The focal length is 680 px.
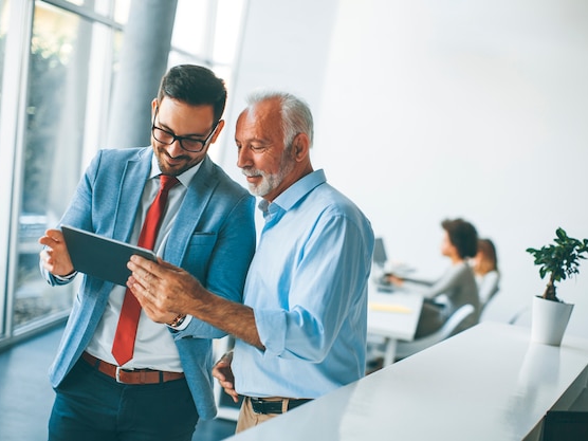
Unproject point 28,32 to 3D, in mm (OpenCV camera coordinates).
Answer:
(-2038, -1443, 5285)

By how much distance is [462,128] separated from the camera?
827 centimetres

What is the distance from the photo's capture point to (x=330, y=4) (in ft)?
18.2

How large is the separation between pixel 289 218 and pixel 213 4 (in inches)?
288

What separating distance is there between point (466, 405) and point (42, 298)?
18.1 ft

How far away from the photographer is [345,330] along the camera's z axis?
6.30 ft

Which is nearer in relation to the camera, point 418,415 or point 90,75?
point 418,415

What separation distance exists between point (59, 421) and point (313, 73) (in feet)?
11.8

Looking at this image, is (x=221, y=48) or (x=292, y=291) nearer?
(x=292, y=291)

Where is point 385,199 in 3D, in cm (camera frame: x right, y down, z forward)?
(116, -27, 864)

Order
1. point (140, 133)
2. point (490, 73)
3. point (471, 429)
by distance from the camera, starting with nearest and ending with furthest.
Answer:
point (471, 429), point (140, 133), point (490, 73)

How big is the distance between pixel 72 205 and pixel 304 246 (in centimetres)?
74

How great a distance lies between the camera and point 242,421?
203 cm

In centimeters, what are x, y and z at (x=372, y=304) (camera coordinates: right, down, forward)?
(58, 61, 503)

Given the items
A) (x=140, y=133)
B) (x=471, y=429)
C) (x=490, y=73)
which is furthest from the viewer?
(x=490, y=73)

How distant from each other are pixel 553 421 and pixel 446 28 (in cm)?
765

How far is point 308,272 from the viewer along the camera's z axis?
5.77ft

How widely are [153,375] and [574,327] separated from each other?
22.1ft

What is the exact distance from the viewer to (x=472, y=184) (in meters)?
8.19

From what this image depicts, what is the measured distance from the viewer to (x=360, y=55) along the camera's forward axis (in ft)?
28.8

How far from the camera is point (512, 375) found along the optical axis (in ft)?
7.21

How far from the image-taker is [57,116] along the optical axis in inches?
251
